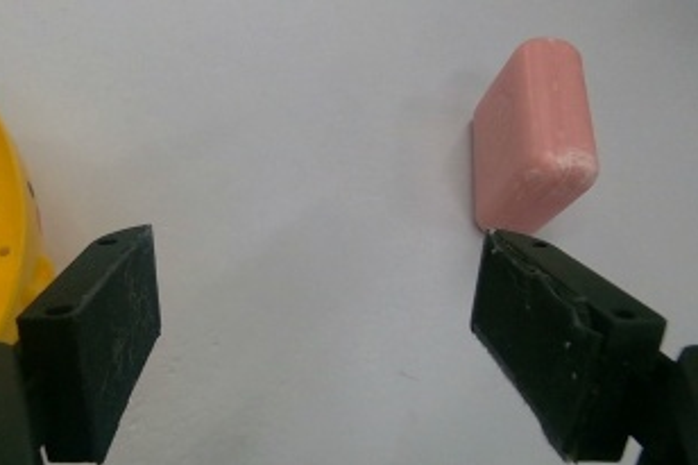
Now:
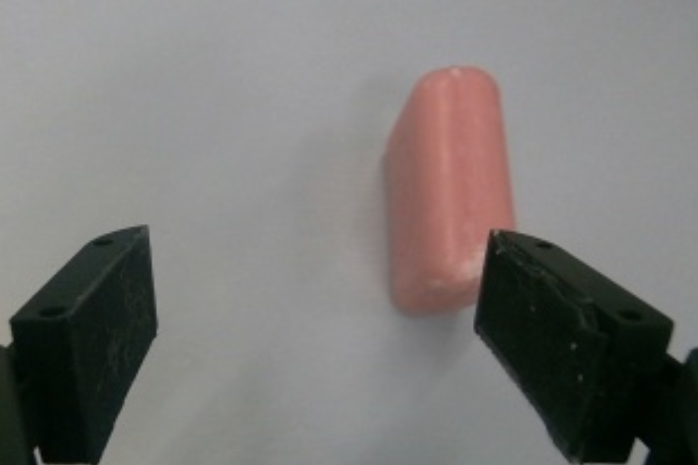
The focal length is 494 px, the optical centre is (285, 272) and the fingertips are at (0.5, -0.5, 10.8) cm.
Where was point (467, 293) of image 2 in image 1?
[559, 184]
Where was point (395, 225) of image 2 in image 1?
[482, 161]
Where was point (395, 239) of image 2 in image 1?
[481, 171]
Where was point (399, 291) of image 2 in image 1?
[483, 210]
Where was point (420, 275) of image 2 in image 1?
[513, 175]
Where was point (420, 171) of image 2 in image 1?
[518, 101]
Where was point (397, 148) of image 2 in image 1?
[489, 102]
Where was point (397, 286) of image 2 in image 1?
[480, 209]
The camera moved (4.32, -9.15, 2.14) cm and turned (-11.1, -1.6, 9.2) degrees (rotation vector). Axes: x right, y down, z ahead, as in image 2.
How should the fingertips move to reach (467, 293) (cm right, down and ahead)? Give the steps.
Match in image 1: (559, 184)
Lens distortion: small
With the camera's turn undone = (559, 184) rotated by (11.1, 1.6, -9.2) degrees = (569, 30)
Disparity in y = 30 - 293 = -263 px
Pixels from centre = 30 - 272 = -242 px
Depth = (focal length · move down - pixels from centre · move ahead) / disparity = (494 · (-9.15) - (-242) · 2.14) / (-263) = (-4520.1 - (-517.88)) / (-263) = -4002.22 / (-263) = 15.2 cm
Right of the camera = (x - centre x) · depth / focal length = (467 - 285) · 15.2 / 494 = 5.6 cm
Down from the camera = (y - centre y) · depth / focal length = (293 - 272) · 15.2 / 494 = 0.6 cm
From the fingertips = (right, down, depth) - fingertips = (5.6, 0.6, 15.2) - (0.5, -0.5, 10.8) = (5.1, 1.1, 4.4) cm
Would closing now pinch that exact spot? no
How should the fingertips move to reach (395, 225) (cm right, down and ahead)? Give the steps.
Match in image 1: (482, 161)
Lens distortion: small
With the camera's turn undone = (482, 161) rotated by (11.1, 1.6, -9.2) degrees = (483, 18)
Disparity in y = 18 - 225 = -207 px
Pixels from centre = 18 - 272 = -254 px
Depth = (focal length · move down - pixels from centre · move ahead) / disparity = (494 · (-9.15) - (-254) · 2.14) / (-207) = (-4520.1 - (-543.56)) / (-207) = -3976.54 / (-207) = 19.2 cm
Right of the camera = (x - centre x) · depth / focal length = (395 - 285) · 19.2 / 494 = 4.3 cm
Down from the camera = (y - centre y) · depth / focal length = (225 - 272) · 19.2 / 494 = -1.8 cm
From the fingertips = (right, down, depth) - fingertips = (4.3, -1.8, 19.2) - (0.5, -0.5, 10.8) = (3.8, -1.3, 8.4) cm
Would closing now pinch that exact spot? no
